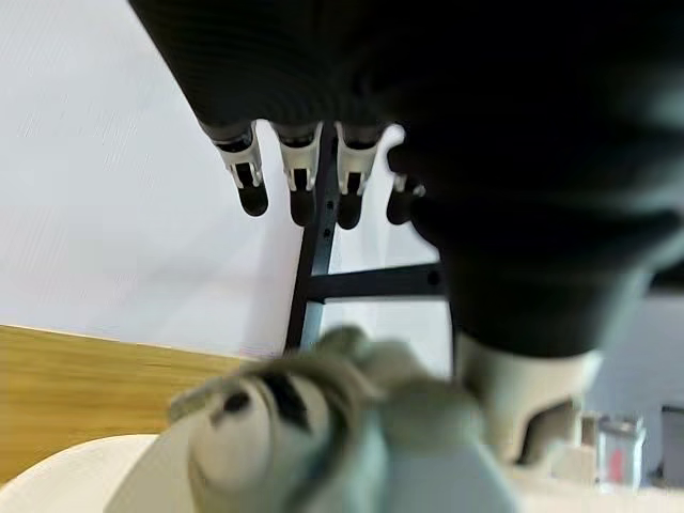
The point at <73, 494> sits 13.5 centimeters from the camera.
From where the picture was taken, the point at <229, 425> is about 7.4 centimeters away.
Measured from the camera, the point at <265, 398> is 7.6 centimeters away.
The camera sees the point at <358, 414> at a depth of 7.3 centimeters.
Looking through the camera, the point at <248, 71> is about 5.8 centimeters away.
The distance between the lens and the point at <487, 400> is 6.2 centimeters.
